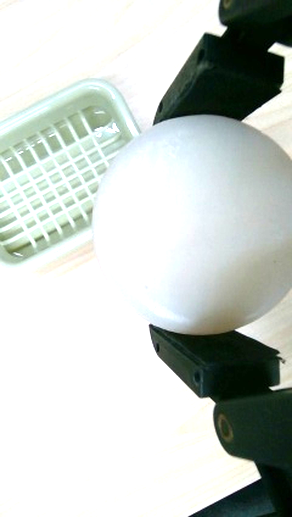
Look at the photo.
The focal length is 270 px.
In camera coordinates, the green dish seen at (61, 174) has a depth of 7in.
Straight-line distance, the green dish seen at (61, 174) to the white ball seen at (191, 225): 5in.
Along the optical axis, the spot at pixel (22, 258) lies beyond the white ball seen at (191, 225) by 4in.
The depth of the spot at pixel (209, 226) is 3in.
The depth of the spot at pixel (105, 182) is 3in.
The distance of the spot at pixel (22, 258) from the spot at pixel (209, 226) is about 5in.
